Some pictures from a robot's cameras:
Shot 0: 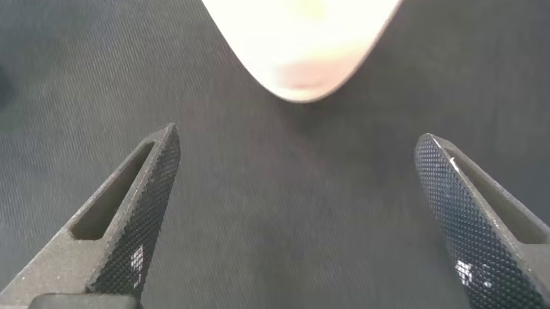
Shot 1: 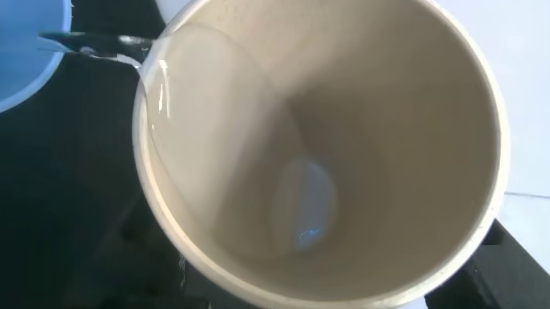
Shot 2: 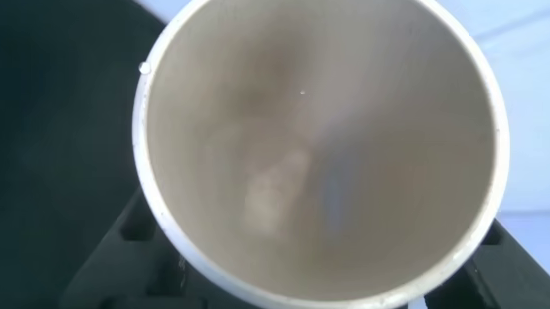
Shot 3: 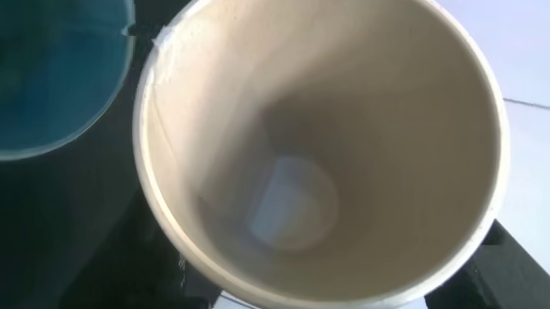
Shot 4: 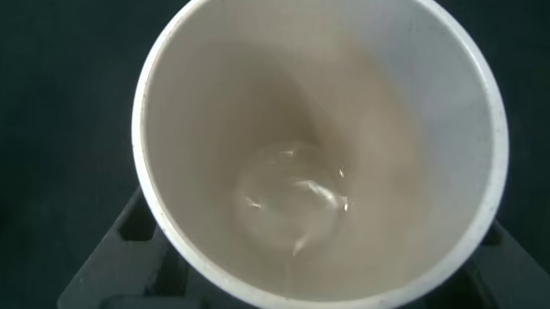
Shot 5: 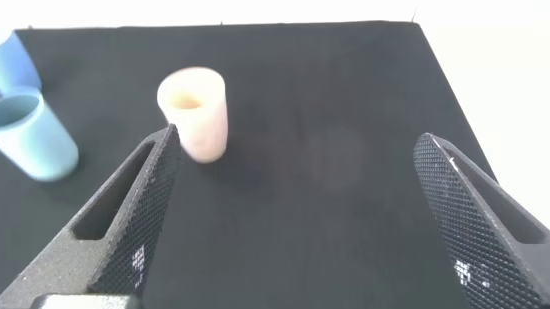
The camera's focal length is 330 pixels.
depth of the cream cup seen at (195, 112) 0.365 m
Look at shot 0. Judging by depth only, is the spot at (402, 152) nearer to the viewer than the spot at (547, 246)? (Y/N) N
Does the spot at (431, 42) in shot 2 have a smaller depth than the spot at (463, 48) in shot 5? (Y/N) Y
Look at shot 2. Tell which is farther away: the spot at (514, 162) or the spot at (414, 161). the spot at (514, 162)
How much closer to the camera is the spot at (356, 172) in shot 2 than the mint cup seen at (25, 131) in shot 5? 0.238 m
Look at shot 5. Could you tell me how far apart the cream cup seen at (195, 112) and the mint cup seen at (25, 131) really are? 0.195 m
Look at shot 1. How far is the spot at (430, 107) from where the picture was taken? 0.091 m
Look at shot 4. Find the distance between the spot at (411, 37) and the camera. 0.085 m
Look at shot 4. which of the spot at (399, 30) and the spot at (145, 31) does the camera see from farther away the spot at (145, 31)
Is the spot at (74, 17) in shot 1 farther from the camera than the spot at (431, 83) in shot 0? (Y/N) Y
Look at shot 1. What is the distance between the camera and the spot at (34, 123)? 0.207 m
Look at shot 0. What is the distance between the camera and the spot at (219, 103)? 0.203 m
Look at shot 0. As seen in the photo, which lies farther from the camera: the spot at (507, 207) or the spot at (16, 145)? the spot at (16, 145)
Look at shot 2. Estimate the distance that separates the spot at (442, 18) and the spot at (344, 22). 0.026 m
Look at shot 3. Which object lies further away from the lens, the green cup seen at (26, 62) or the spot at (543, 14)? the spot at (543, 14)
